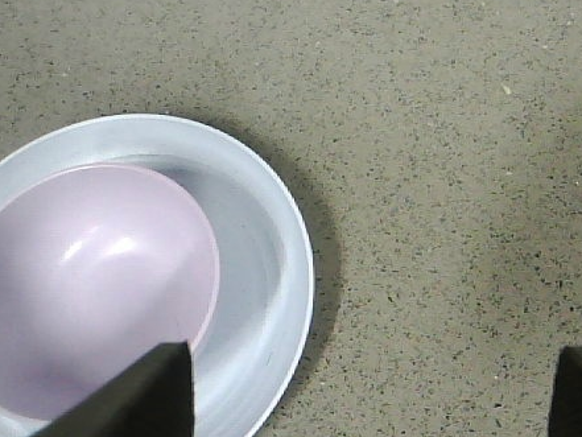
Estimate how far the plate sits to the left or right of the gripper tips.
A) 7 centimeters left B) 7 centimeters right
=> A
Which way should I jog the tool to line it up with the bowl located at (91, 269), left or right?
A) left B) right
=> A
Estimate how far from the lens the bowl located at (91, 269) is.
A) 156 centimeters B) 38 centimeters C) 97 centimeters D) 61 centimeters
=> B
How far ahead, along the approach direction, is the plate from the gripper fingers?
A) 21 centimeters B) 43 centimeters
=> A
